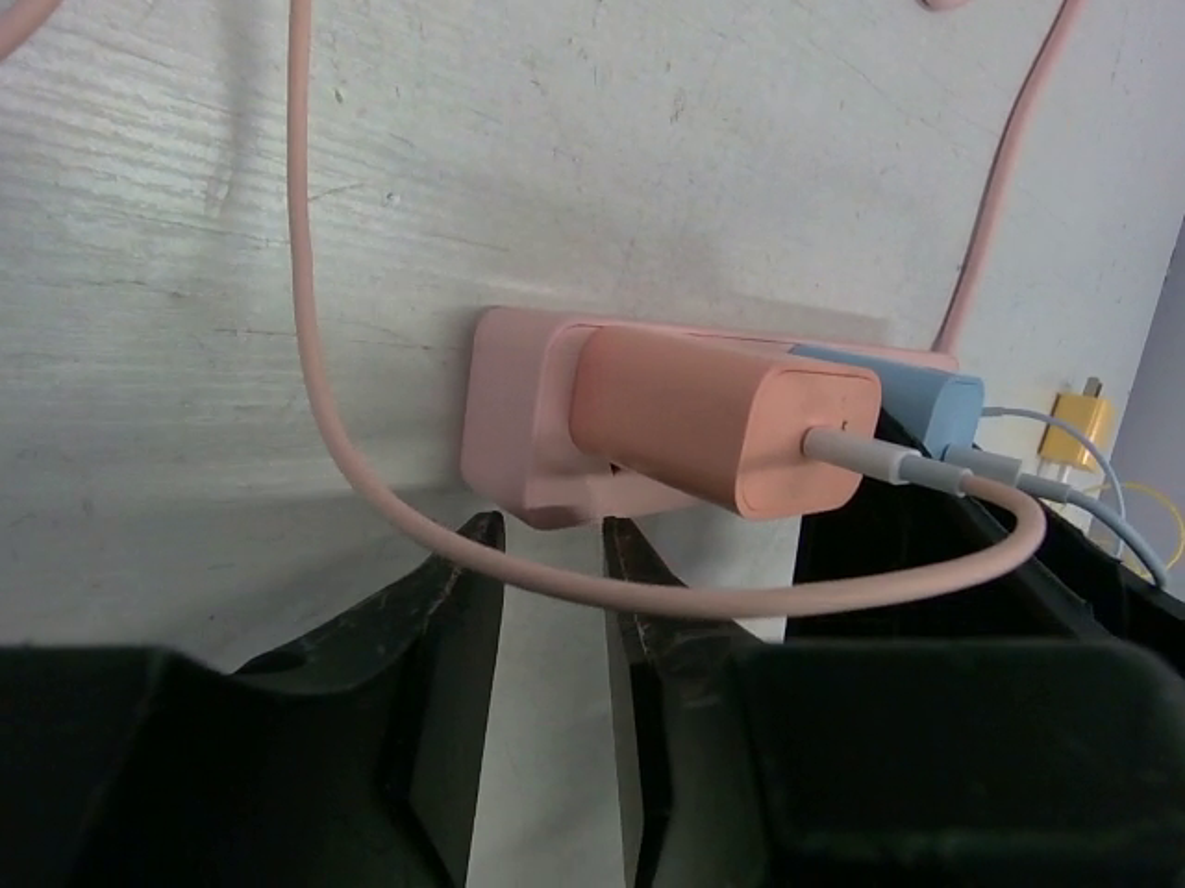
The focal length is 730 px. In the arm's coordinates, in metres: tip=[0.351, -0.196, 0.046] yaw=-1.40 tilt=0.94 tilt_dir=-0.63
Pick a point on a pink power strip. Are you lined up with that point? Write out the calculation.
Pink power strip: at (521, 457)
Where the gripper would land if lowered straight down: (552, 532)
Error right in the image ≈ -0.006 m
Error up in the image ≈ 0.016 m
Image right, in the arm's axes = (cos(yaw), sin(yaw)) = (cos(-1.40), sin(-1.40)) = (0.170, -0.985)
Image up, in the arm's axes = (-sin(yaw), cos(yaw)) = (0.985, 0.170)
Move = error right · image right + error up · image up = -0.006 · (0.170, -0.985) + 0.016 · (0.985, 0.170) = (0.015, 0.009) m
Target = tip + move = (0.351, -0.196) + (0.015, 0.009) = (0.366, -0.187) m
Length of the move = √(0.015² + 0.009²) = 0.017 m
Lined up (within 0.02 m)? 0.017 < 0.02, so yes
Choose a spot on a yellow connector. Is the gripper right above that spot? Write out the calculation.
Yellow connector: at (1084, 411)
Where the gripper would land if lowered straight down: (552, 532)
Error right in the image ≈ 0.440 m
Error up in the image ≈ -0.046 m (as if seen from straight overhead; perspective puts the point's pixel above the landing spot)
Image right, in the arm's axes = (cos(yaw), sin(yaw)) = (cos(-1.40), sin(-1.40)) = (0.170, -0.985)
Image up, in the arm's axes = (-sin(yaw), cos(yaw)) = (0.985, 0.170)
Move = error right · image right + error up · image up = 0.440 · (0.170, -0.985) + (-0.046) · (0.985, 0.170) = (0.029, -0.441) m
Target = tip + move = (0.351, -0.196) + (0.029, -0.441) = (0.380, -0.637) m
Length of the move = √(0.029² + (-0.441)²) = 0.442 m
Lined up (within 0.02 m)? 0.442 ≥ 0.02, so no
